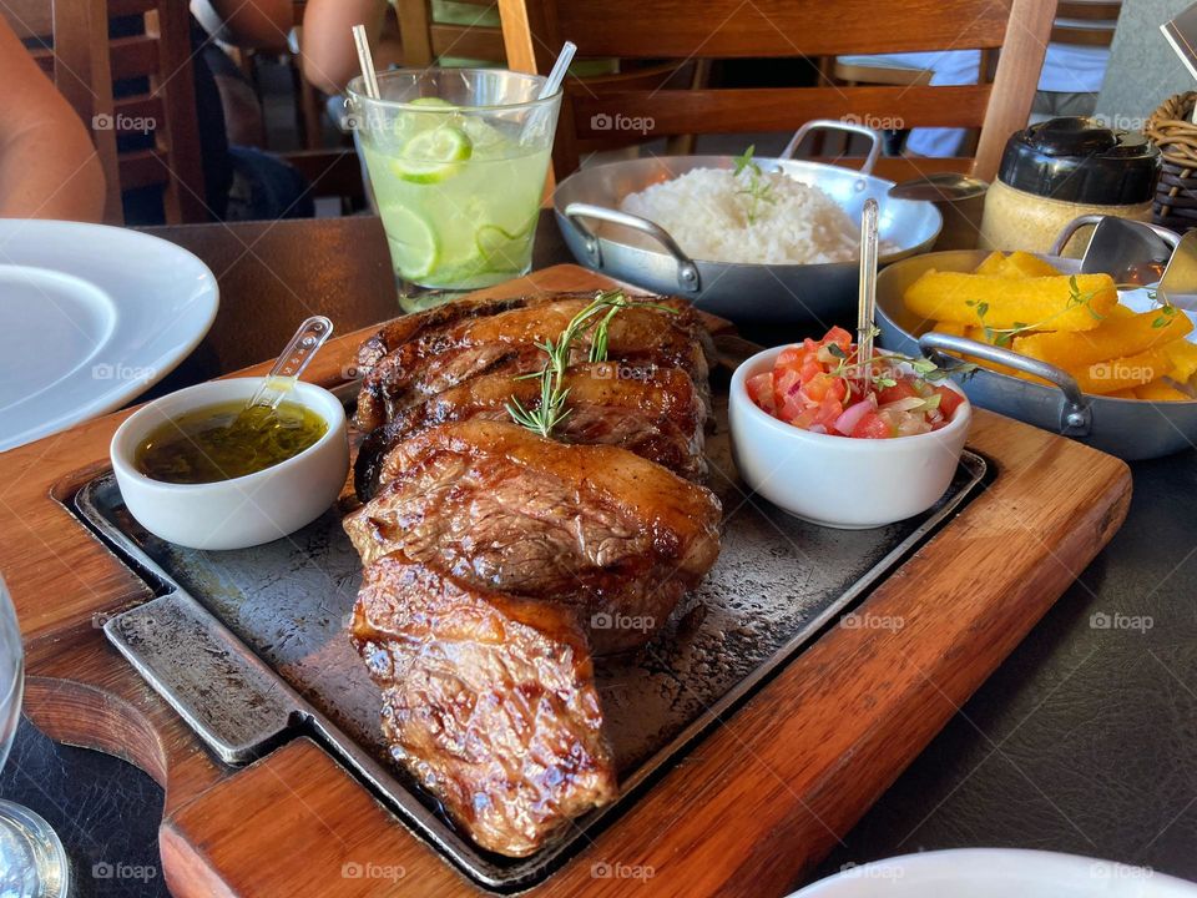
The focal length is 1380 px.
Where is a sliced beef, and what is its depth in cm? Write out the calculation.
Pixel: (546, 524)
Edge pixels: (382, 487), (711, 561)
Apparent span = sqrt((711 - 382)^2 + (561 - 487)^2) = 337 px
Actual span: about 10.3 cm
Depth = focal length * actual span / apparent span = 1380 * 10.3 / 337 = 42.2 cm
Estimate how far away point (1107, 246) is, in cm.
61.8
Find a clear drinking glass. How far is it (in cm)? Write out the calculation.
Pixel: (454, 173)
Edge pixels: (451, 69), (459, 288)
Apparent span = sqrt((459 - 451)^2 + (288 - 69)^2) = 219 px
Actual span: about 10.1 cm
Depth = focal length * actual span / apparent span = 1380 * 10.1 / 219 = 63.6 cm
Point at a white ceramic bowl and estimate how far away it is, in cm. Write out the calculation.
Pixel: (841, 462)
Edge pixels: (733, 439), (948, 484)
Apparent span = sqrt((948 - 733)^2 + (484 - 439)^2) = 220 px
Actual span: about 7.6 cm
Depth = focal length * actual span / apparent span = 1380 * 7.6 / 220 = 47.7 cm
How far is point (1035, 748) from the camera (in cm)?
41.6
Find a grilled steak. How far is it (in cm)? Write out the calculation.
Pixel: (524, 543)
Edge pixels: (479, 842), (559, 298)
Apparent span = sqrt((559 - 479)^2 + (842 - 298)^2) = 550 px
Actual span: about 16.6 cm
Depth = focal length * actual span / apparent span = 1380 * 16.6 / 550 = 41.7 cm
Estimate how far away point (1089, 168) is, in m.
0.619
